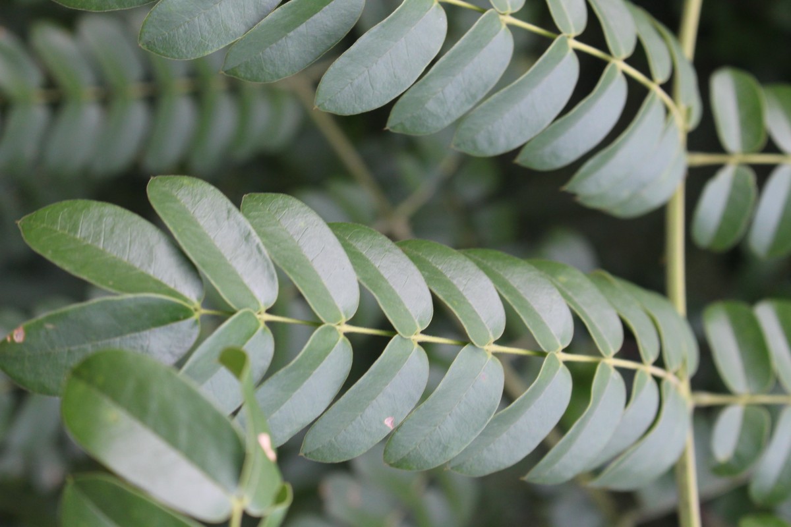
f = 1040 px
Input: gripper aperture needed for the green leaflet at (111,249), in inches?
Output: 0.4 inches
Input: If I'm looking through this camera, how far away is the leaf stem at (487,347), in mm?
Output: 156 millimetres
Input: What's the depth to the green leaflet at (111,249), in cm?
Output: 13.6 centimetres
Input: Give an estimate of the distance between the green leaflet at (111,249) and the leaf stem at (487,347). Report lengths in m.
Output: 0.057 metres
